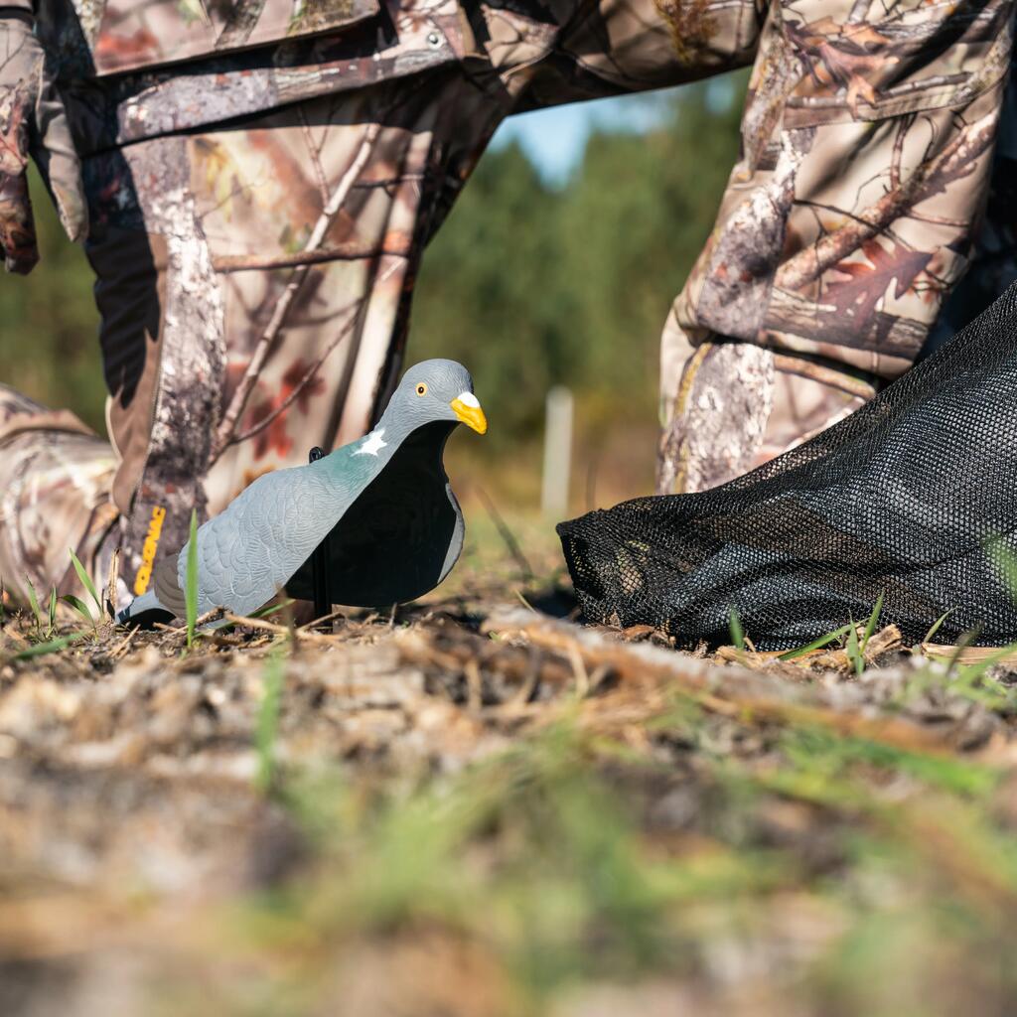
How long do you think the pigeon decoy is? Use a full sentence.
Taking its longest dimension, the pigeon decoy measures about 0.35 m.
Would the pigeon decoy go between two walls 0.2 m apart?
yes
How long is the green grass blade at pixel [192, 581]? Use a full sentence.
Along its longest axis, the green grass blade at pixel [192, 581] measures 0.11 m.
